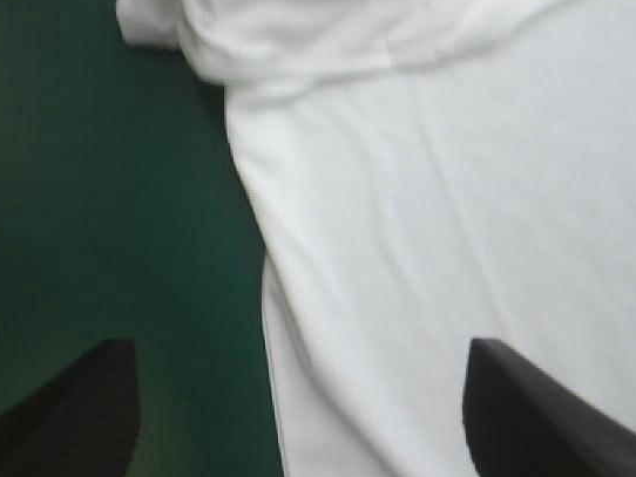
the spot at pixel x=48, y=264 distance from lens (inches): 12.3
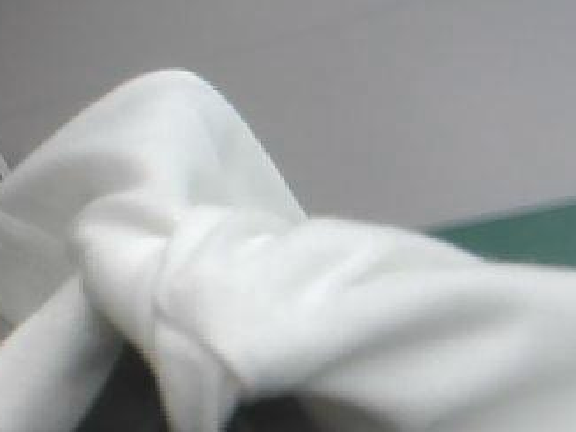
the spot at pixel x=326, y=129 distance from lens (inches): 80.9
